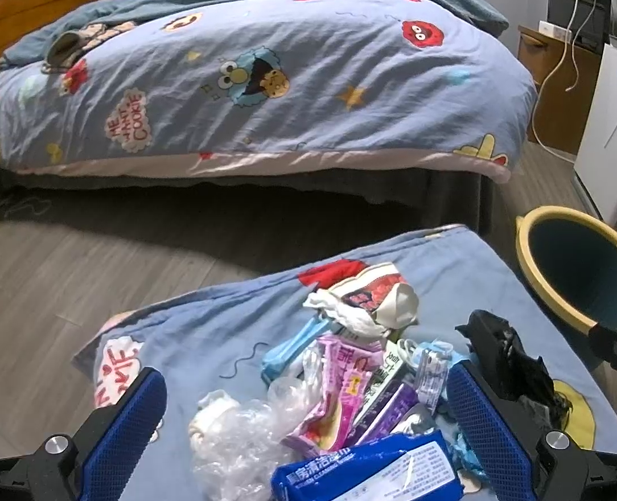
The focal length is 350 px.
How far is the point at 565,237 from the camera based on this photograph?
1.565ft

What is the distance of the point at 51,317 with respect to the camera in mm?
680

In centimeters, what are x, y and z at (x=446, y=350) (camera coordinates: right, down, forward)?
(13.9, 9.9, 32.4)

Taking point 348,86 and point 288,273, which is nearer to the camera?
point 288,273

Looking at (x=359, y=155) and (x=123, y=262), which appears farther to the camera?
(x=123, y=262)

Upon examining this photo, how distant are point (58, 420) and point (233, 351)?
1.581 ft

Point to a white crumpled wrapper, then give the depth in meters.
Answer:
(365,302), 0.351 meters

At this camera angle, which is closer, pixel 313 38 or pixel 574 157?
pixel 313 38

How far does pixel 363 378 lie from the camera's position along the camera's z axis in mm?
293

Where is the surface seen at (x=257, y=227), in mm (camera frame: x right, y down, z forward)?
(-127, -58, 869)

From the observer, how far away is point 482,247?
43.9 centimetres

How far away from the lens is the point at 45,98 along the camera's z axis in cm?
77.6

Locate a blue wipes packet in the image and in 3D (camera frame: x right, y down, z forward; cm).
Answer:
[365,493], at (4.1, 17.1, 20.2)

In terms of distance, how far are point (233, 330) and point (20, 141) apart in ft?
3.72

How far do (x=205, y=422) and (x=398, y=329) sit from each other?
215mm

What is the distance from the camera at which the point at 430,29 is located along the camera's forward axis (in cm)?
49.5

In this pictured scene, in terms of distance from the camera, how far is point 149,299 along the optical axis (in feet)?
2.34

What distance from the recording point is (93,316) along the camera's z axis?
682 mm

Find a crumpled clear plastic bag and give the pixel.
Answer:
[240,442]

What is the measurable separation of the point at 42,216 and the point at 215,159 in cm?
85.9
